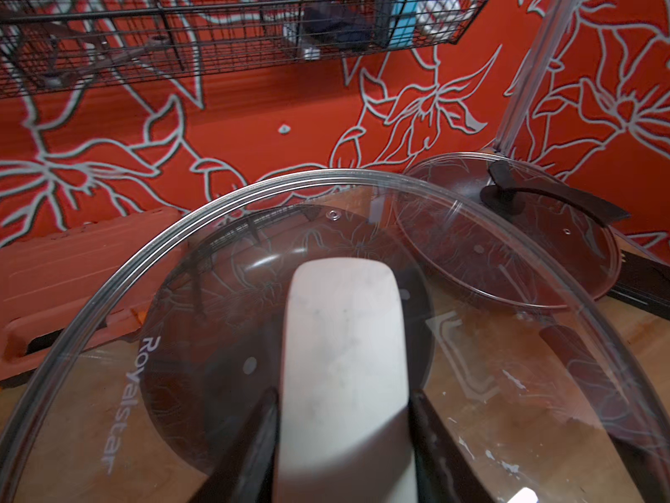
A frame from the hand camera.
From where the picture was taken, point (471, 462) is about 22 centimetres away.
From the viewpoint, point (162, 158) is farther than point (280, 414) by approximately 35 centimetres.
Taking depth into account, point (451, 486) and point (280, 414) are 5 centimetres apart.
Measured from the camera, point (285, 420) is 8 centimetres away.
